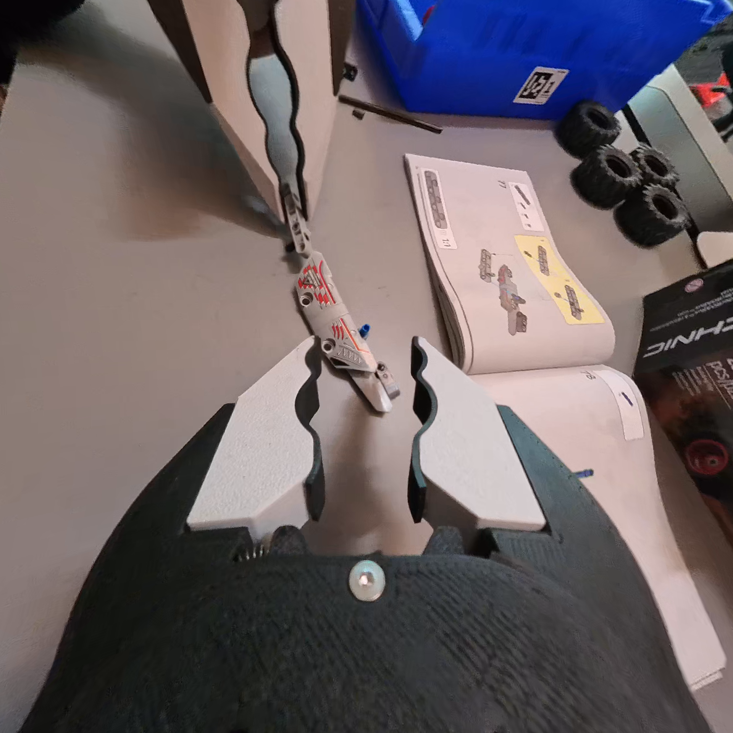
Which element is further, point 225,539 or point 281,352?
point 281,352

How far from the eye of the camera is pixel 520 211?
27.2 cm

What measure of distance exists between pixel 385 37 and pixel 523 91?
0.454 feet

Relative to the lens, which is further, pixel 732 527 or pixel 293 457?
pixel 732 527

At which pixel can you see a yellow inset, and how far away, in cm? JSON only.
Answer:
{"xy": [556, 281], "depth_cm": 24.2}

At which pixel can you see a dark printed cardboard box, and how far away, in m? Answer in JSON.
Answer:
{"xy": [690, 380], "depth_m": 0.210}

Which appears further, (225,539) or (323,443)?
(323,443)

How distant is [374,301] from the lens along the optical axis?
8.24 inches

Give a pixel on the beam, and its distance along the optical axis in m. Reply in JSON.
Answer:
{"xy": [296, 226], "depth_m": 0.194}

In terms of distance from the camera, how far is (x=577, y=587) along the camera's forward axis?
0.172 ft

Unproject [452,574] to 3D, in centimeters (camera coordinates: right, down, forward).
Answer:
(1.4, 3.4, 5.1)

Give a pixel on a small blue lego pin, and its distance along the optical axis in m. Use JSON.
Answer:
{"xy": [364, 329], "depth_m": 0.189}

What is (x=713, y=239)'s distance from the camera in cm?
32.7

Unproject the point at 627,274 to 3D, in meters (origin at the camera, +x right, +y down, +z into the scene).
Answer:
(0.239, -0.084, 0.282)

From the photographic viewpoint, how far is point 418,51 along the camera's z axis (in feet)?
0.763

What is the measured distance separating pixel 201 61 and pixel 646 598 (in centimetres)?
23.8

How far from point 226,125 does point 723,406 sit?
1.114 ft

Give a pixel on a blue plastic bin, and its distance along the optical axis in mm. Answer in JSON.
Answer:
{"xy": [515, 43], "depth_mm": 247}

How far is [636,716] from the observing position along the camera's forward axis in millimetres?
38

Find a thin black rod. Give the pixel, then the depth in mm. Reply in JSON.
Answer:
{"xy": [390, 113], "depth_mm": 269}

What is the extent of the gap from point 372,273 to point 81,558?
21.2cm

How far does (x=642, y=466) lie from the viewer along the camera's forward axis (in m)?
0.206

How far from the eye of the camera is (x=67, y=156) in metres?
0.189
